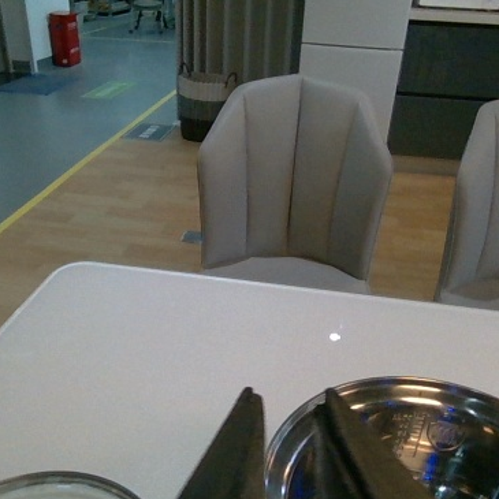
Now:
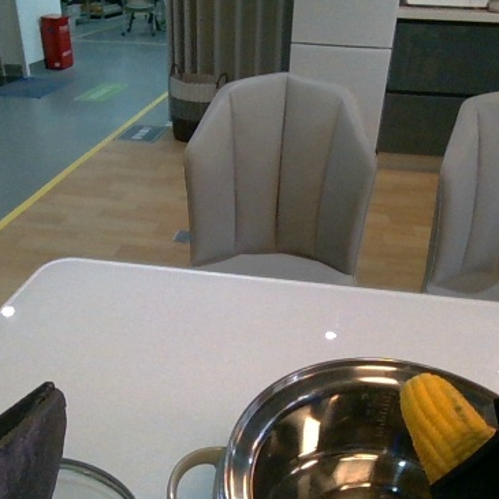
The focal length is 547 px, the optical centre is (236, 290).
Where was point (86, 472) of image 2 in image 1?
[104, 487]
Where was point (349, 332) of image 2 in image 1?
[366, 342]
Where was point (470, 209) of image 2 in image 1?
[486, 216]
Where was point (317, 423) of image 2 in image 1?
hidden
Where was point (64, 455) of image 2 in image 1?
[84, 471]
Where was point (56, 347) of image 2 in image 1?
[71, 355]
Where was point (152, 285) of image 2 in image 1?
[167, 290]
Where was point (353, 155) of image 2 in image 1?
[368, 159]
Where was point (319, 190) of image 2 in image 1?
[332, 194]
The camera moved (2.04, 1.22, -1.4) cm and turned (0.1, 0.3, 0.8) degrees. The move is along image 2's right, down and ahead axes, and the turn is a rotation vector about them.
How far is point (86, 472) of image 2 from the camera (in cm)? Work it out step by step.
In image 1: (104, 487)
Lens distortion: small
Without the rotation = (104, 487) rotated by (-0.1, -0.3, -0.8) degrees = (104, 490)
Shift in x = 104 − 86 = 18 px
Pixels from centre = 104 − 236 = -132 px
Depth = (focal length × move right − pixels from centre × move ahead) ÷ shift = (547 × 2.04 − (-132) × (-1.4)) ÷ 18 = (1115.88 − 184.8) ÷ 18 = 931.08 ÷ 18 = 51.7 cm
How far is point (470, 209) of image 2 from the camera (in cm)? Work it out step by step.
In image 1: (486, 216)
Lens distortion: small
Without the rotation = (486, 216) rotated by (-0.1, -0.3, -0.8) degrees = (481, 214)
Shift in x = 481 − 470 = 11 px
Pixels from centre = 481 − 236 = 245 px
Depth = (focal length × move right − pixels from centre × move ahead) ÷ shift = (547 × 2.04 − 245 × (-1.4)) ÷ 11 = (1115.88 − (-343)) ÷ 11 = 1458.88 ÷ 11 = 132.6 cm
